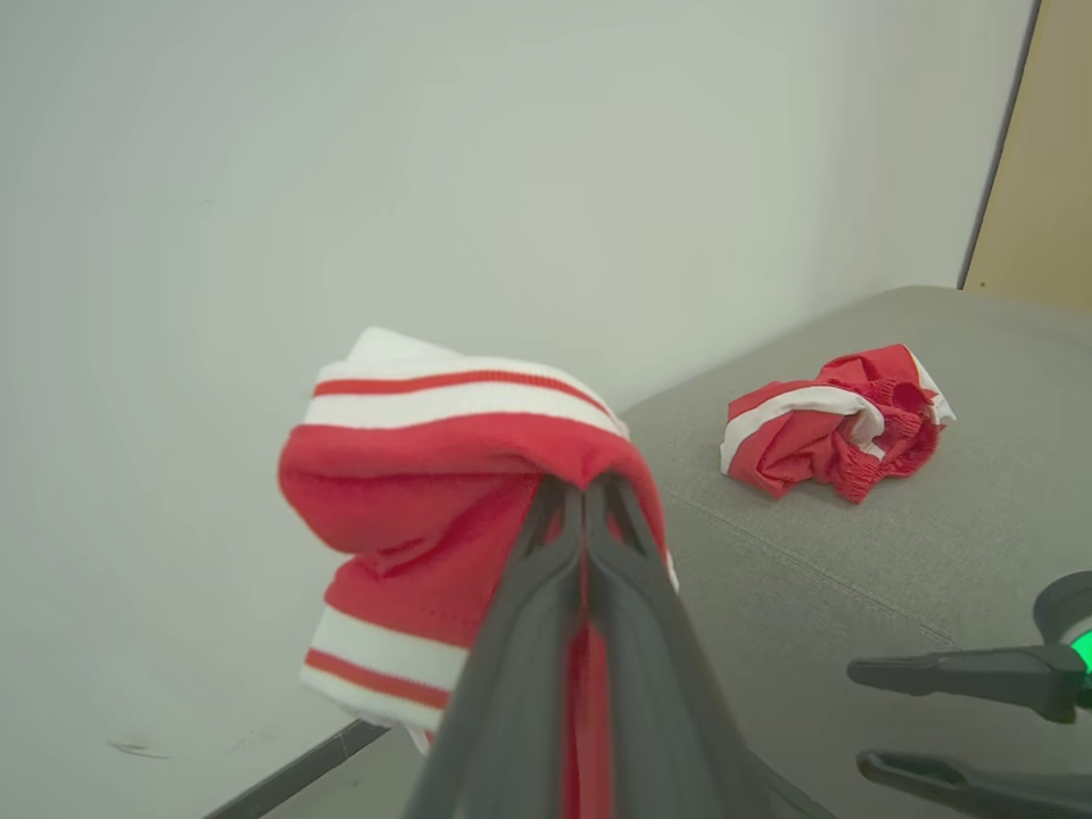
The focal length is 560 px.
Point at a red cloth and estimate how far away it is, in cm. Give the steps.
Pixel: (843, 428)
Endpoints: (814, 378), (860, 501)
Apparent size = √((860 - 814)² + (501 - 378)²) = 131 px
Actual size ≈ 11.2 cm
Depth = focal length · actual size / apparent size = 560 · 11.2 / 131 = 47.9 cm
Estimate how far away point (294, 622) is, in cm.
51.5
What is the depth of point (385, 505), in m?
0.110
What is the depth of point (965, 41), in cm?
114.6
